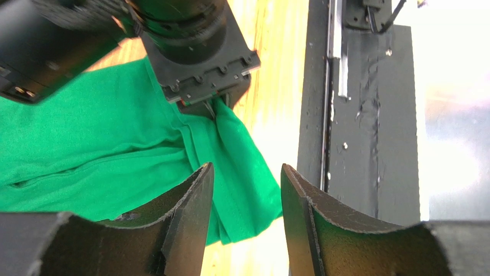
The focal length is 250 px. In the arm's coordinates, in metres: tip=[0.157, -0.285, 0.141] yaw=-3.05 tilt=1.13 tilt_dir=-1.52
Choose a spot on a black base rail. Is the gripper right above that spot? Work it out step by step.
Black base rail: pixel (368, 114)
Spot straight below the gripper: (237, 186)
Gap right in the image ≈ 0.168 m
Gap up in the image ≈ 0.094 m
Image right, in the arm's axes = (cos(yaw), sin(yaw)) = (cos(-3.05), sin(-3.05)) = (-0.996, -0.091)
Image up, in the arm's axes = (-sin(yaw), cos(yaw)) = (0.091, -0.996)
Move = gap right · image right + gap up · image up = 0.168 · (-0.996, -0.091) + 0.094 · (0.091, -0.996) = (-0.159, -0.109) m
New position = tip + move = (0.157, -0.285) + (-0.159, -0.109) = (-0.002, -0.394) m
Length of the move = √((-0.159)² + (-0.109)²) = 0.193 m
Lined up (within 0.02 m)? 0.193 ≥ 0.02, so no
